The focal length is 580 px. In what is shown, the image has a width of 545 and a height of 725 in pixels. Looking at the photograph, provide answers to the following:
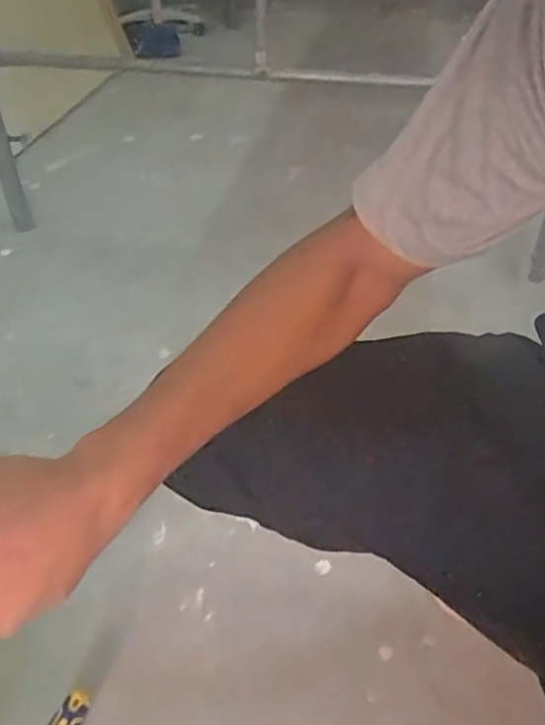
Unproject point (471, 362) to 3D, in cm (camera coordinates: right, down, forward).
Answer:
(17.3, -0.3, 50.2)

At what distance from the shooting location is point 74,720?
0.635 meters

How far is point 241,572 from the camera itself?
0.767 metres

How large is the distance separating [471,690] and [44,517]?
0.555 meters

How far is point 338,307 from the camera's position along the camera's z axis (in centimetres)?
42.9

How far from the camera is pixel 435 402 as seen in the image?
492 millimetres

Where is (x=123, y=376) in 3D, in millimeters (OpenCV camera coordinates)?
(-296, 21, 1160)

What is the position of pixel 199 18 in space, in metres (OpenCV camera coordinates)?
(-0.282, -1.341, 2.085)

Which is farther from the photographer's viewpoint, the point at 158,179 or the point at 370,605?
the point at 158,179

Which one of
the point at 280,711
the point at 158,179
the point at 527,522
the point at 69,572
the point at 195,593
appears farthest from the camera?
the point at 158,179

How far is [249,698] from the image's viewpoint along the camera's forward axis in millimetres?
682

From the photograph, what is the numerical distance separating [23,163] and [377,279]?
1236mm

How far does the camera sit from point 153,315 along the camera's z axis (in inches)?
46.75

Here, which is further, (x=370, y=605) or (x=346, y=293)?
(x=370, y=605)

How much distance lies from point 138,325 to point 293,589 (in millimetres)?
633

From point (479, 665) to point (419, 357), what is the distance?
1.314 ft

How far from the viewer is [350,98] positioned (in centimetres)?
139.9

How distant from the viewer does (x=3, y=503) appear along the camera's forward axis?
33.6cm

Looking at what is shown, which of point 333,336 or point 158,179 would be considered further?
point 158,179

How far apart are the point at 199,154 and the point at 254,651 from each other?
123.6cm

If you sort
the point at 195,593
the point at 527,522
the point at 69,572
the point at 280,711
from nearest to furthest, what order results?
the point at 69,572
the point at 527,522
the point at 280,711
the point at 195,593

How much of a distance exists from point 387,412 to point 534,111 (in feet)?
0.916

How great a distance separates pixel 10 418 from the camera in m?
1.075
